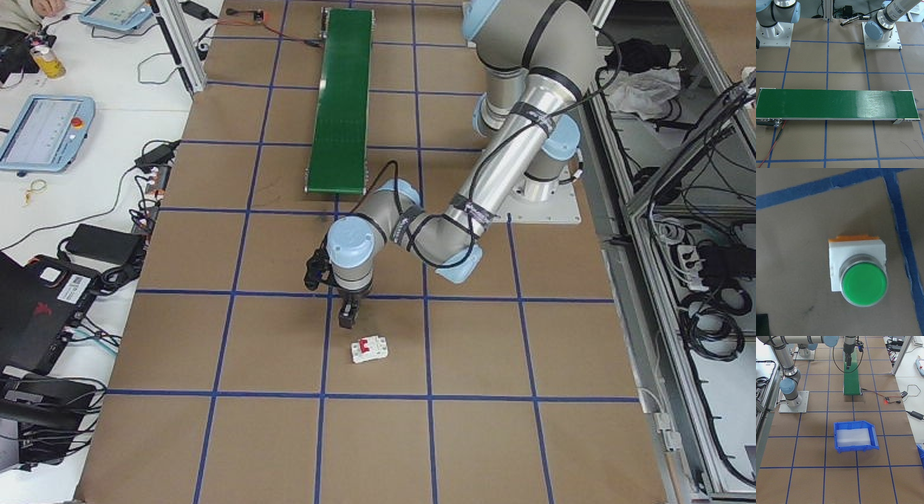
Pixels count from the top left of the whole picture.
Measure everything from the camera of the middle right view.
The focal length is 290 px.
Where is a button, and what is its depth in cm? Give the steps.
Location: (859, 274)
Edges: (841, 284), (887, 284)
Size in pixels = 887 - 841 = 46 px
Physical size ≈ 2.5 cm
Distance from the camera = focal length · physical size / size in pixels = 290 · 2.5 / 46 = 15.8 cm
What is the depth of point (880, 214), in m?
0.22
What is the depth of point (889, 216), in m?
0.22
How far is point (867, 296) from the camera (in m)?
0.16
